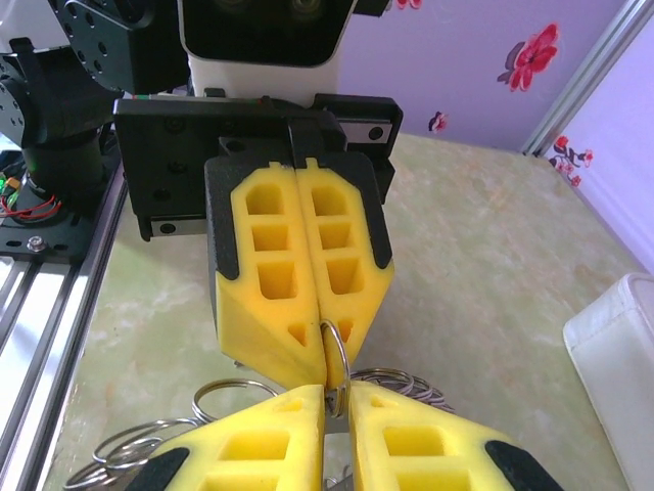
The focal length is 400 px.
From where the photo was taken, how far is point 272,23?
0.116 m

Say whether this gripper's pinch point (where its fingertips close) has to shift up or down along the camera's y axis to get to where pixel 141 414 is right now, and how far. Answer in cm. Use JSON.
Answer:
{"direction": "down", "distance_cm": 8.3}

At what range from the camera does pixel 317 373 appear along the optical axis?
10.0cm

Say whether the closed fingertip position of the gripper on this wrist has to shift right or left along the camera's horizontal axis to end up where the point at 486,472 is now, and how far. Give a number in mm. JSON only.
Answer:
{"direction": "right", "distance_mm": 21}

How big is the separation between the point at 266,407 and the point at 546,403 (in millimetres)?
393

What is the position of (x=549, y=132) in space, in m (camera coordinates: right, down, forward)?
(0.443, -0.230, 0.797)

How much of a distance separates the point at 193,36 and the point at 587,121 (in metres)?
0.826

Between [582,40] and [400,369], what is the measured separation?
689 mm

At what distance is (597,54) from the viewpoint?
69.8 centimetres

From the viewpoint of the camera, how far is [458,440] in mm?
66

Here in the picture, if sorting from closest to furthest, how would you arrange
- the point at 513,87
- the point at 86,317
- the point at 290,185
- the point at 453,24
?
the point at 290,185 → the point at 86,317 → the point at 453,24 → the point at 513,87

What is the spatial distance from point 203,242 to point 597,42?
29.72 inches

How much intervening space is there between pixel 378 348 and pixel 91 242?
0.284m

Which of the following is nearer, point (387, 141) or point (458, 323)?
point (387, 141)

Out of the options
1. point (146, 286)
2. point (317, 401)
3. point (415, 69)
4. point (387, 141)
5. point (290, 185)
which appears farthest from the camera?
point (415, 69)

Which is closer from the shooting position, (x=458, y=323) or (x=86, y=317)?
(x=86, y=317)

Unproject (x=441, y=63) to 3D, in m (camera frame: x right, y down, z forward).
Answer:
(0.196, -0.318, 0.692)

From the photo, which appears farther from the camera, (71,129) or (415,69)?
(415,69)

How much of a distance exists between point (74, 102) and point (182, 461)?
33.8 centimetres

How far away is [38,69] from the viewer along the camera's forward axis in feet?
0.935

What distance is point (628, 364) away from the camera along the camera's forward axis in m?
0.362

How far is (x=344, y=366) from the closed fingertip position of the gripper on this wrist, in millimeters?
10

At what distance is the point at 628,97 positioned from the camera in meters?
0.663

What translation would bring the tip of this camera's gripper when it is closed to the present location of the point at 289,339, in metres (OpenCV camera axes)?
(-0.012, -0.013, 0.008)

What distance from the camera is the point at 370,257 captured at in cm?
11.5

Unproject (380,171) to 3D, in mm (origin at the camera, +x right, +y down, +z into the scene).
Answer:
(21, -31, 165)

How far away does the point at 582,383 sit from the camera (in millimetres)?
409
